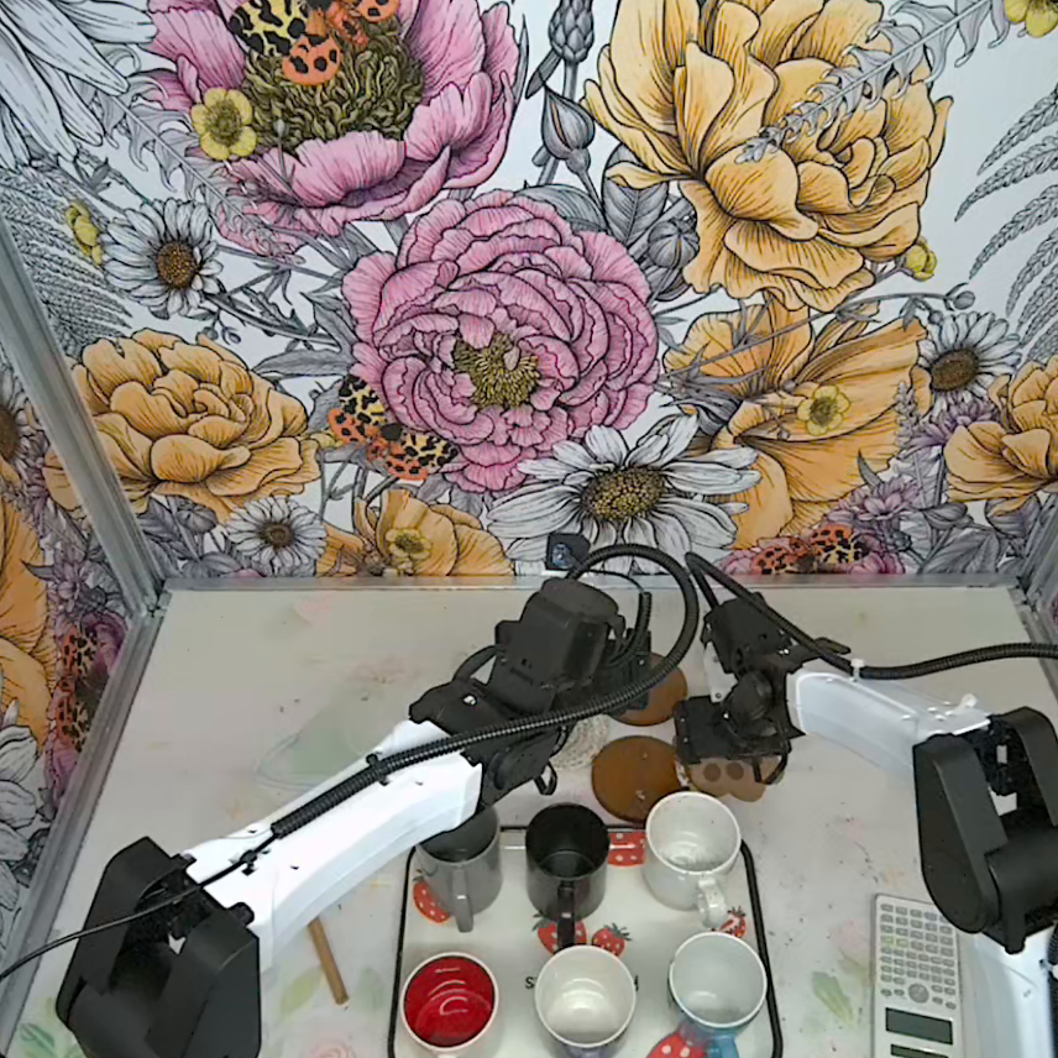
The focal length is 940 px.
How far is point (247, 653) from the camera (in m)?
1.167
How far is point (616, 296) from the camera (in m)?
0.989
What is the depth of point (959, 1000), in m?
0.876
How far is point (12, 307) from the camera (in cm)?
95.5
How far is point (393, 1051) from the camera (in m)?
0.837
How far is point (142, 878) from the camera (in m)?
0.469
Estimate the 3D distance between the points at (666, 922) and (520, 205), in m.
0.719
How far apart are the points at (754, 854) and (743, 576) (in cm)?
46.0
